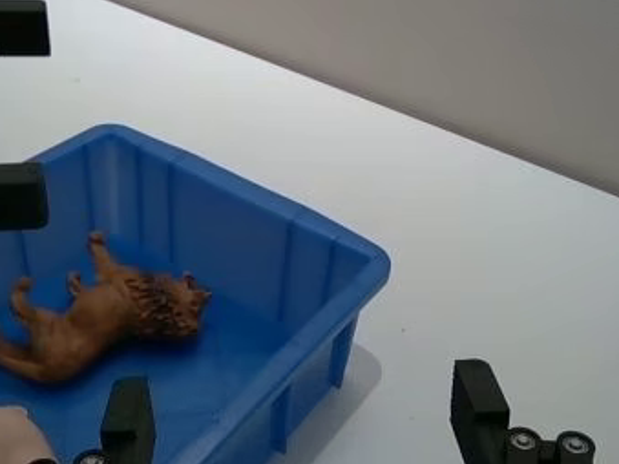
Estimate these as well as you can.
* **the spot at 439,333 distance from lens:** 0.390 m
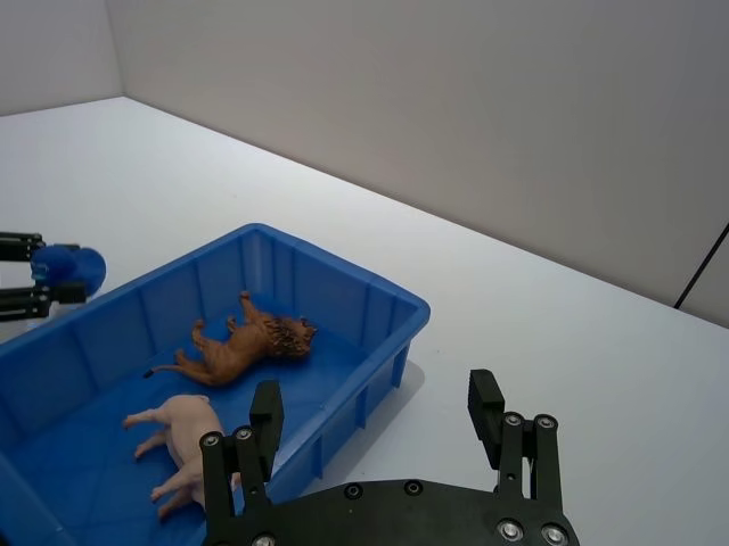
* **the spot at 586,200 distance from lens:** 0.476 m
